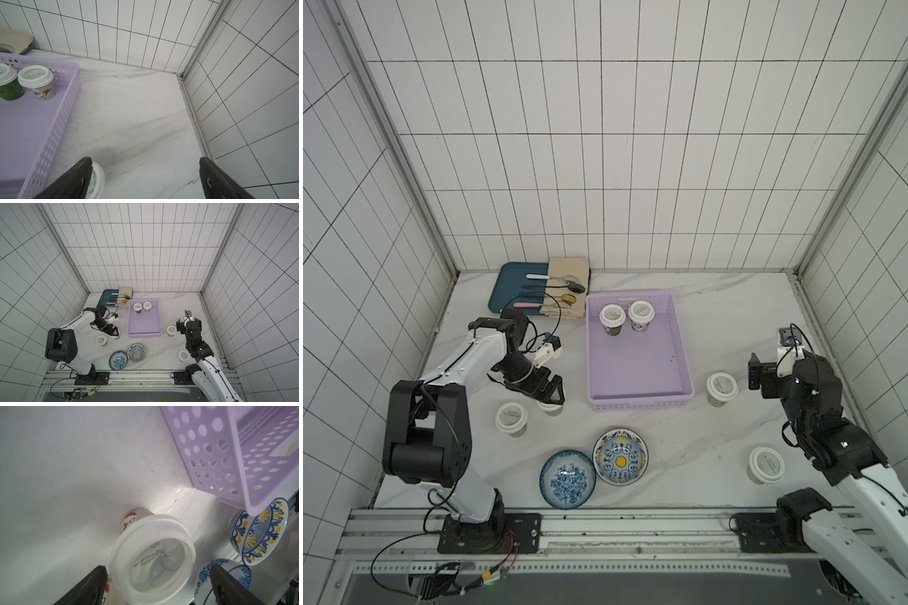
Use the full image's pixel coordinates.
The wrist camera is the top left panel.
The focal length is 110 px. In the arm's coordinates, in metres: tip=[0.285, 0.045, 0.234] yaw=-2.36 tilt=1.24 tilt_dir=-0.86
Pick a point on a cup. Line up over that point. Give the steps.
Cup: at (97, 179)
Where the gripper would land: (124, 195)
Offset right in the picture ≈ -0.056 m
Offset up in the picture ≈ 0.012 m
Picture right, in the arm's axes = (cos(yaw), sin(yaw)) = (cos(-2.36), sin(-2.36)) = (-0.710, -0.704)
Picture up, in the arm's axes = (-sin(yaw), cos(yaw)) = (0.704, -0.710)
Move = offset right × picture right + offset up × picture up = -0.056 × (-0.710, -0.704) + 0.012 × (0.704, -0.710) = (0.048, 0.031) m
Target = tip + move = (0.285, 0.045) + (0.048, 0.031) = (0.333, 0.076) m
Distance to move = √(0.048² + 0.031²) = 0.057 m
Lined up already (within 0.02 m)? 0.057 ≥ 0.02, so no
